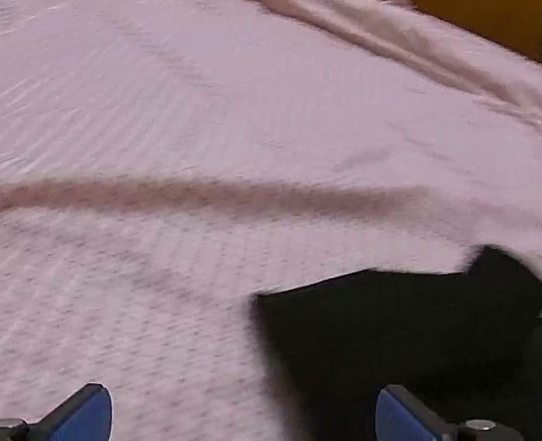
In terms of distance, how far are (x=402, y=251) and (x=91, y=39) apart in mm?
392

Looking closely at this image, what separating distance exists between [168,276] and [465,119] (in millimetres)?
585

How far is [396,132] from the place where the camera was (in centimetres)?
59.7

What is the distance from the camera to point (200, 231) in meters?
0.346

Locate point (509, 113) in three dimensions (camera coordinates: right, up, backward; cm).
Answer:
(40.0, 18.4, -86.7)

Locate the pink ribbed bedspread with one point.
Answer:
[97, 156]

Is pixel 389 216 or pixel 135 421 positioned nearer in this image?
pixel 135 421

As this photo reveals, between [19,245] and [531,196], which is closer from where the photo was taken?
[19,245]

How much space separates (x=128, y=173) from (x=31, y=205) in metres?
0.065

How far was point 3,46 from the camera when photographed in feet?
1.612

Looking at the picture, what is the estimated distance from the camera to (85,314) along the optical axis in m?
0.266

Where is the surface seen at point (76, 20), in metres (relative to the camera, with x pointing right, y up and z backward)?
(-0.224, 0.238, -0.599)

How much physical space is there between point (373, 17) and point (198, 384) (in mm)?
820

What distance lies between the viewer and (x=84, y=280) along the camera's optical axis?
285 mm

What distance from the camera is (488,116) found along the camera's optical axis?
820 millimetres

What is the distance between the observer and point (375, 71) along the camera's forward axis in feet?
2.575

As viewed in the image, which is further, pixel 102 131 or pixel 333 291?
pixel 102 131

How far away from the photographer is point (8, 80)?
43.5 centimetres
